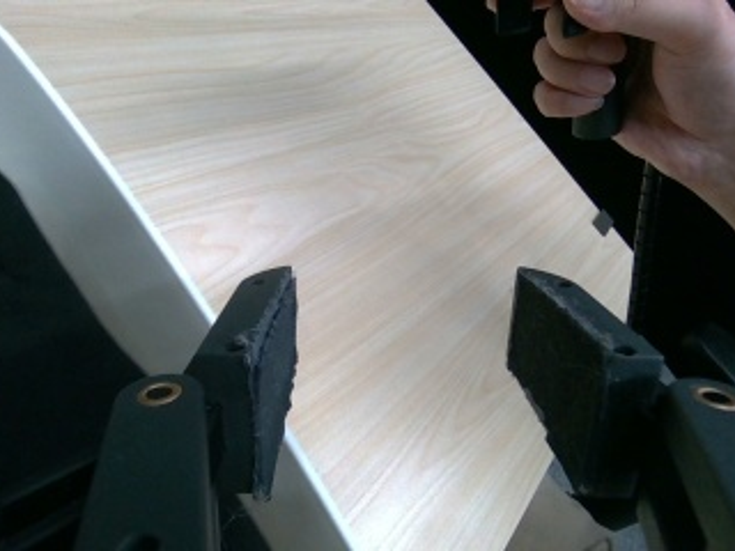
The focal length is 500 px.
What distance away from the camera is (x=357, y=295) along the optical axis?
0.328 metres

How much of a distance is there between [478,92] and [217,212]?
0.385 metres

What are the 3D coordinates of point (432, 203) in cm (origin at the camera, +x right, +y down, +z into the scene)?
(5.5, -6.1, 42.1)

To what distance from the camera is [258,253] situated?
301 millimetres

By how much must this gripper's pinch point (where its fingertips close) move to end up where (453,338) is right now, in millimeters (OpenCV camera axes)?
(53, 38, 244)

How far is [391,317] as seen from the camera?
33.5 cm

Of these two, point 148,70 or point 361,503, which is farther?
point 148,70

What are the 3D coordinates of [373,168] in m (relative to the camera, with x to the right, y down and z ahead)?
(0.004, -0.086, 0.401)

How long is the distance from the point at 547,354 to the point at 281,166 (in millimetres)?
290

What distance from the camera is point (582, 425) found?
7.5 centimetres

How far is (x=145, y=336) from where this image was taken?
190 millimetres

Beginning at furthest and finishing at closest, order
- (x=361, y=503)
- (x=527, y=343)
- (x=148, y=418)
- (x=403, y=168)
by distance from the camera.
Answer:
(x=403, y=168)
(x=361, y=503)
(x=527, y=343)
(x=148, y=418)

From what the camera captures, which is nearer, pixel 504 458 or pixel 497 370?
pixel 504 458

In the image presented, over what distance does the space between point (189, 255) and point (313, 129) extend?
0.522 feet

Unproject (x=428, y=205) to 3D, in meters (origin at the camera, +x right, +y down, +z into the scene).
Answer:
(0.050, -0.058, 0.417)

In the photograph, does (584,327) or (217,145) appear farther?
(217,145)

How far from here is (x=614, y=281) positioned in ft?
1.731

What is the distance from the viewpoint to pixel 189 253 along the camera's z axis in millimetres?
276

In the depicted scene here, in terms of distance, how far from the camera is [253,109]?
36.0 cm

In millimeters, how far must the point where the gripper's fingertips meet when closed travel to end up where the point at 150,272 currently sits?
99

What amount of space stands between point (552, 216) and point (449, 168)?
13.7 centimetres

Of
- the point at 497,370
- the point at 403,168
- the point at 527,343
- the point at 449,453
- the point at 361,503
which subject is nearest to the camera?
the point at 527,343

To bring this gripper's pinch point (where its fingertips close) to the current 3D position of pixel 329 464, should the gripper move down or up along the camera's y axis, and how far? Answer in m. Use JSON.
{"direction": "down", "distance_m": 0.092}

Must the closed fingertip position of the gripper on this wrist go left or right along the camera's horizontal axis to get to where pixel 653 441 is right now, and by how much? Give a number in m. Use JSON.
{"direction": "right", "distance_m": 0.032}

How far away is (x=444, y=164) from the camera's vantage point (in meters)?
0.460

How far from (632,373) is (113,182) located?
159 millimetres

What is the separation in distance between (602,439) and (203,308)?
12.3 cm
